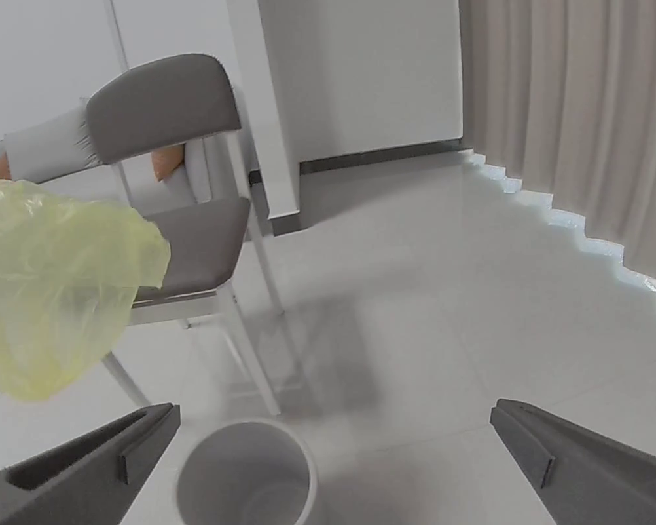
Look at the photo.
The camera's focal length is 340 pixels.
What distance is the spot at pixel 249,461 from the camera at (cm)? The depth is 59.0 cm.
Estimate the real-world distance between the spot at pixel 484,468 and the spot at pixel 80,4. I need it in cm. About 277.5 cm.
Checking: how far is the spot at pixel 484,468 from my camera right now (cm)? Close to 60.3 cm.
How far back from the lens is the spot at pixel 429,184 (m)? 1.753 m, roughly.
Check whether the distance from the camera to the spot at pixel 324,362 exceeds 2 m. no
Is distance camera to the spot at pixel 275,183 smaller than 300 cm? yes
